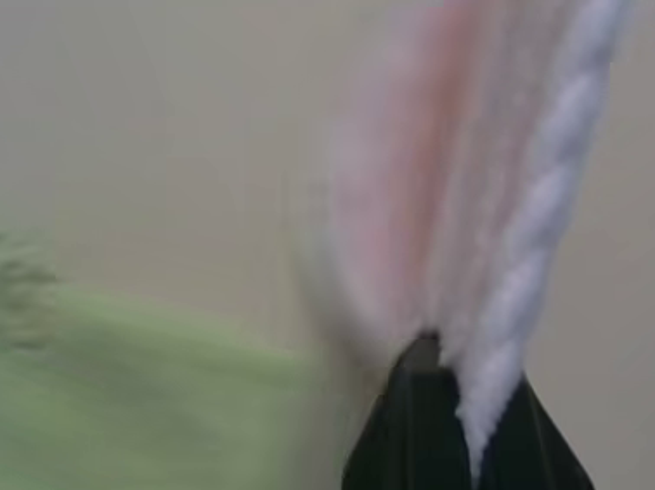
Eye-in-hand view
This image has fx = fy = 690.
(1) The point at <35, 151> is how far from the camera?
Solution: 20.9cm.
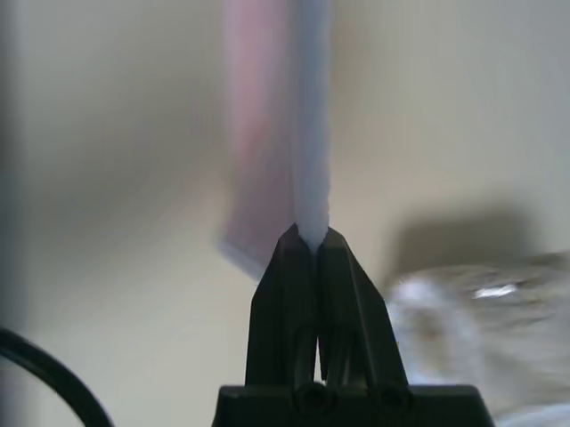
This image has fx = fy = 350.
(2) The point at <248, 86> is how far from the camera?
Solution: 24.5cm.
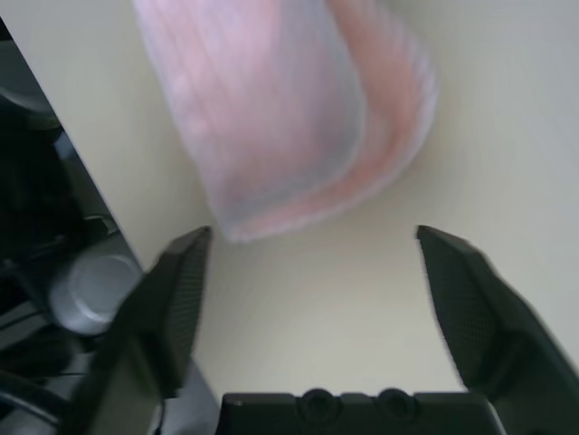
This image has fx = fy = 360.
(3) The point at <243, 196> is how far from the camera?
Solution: 18.5cm.
